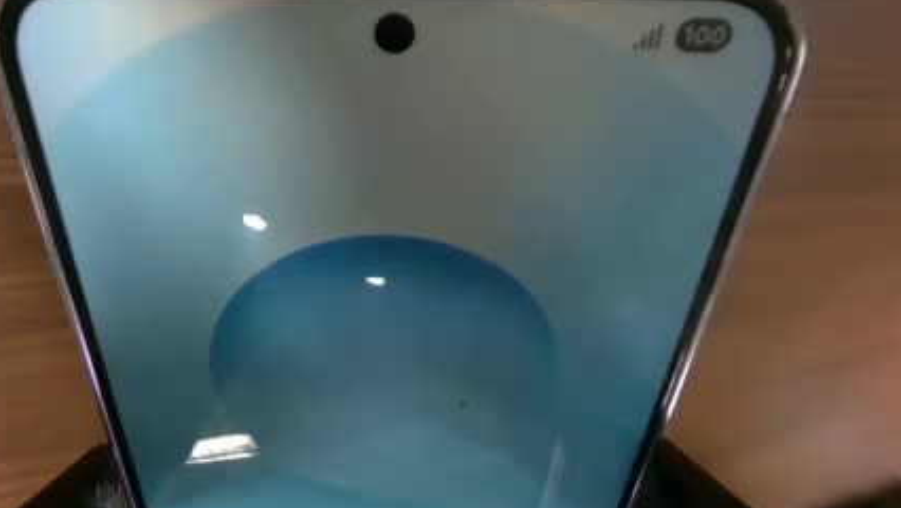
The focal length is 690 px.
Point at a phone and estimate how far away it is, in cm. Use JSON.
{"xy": [394, 172], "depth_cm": 6.6}
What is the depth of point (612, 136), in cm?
6.4
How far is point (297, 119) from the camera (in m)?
0.063
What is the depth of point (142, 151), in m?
0.064
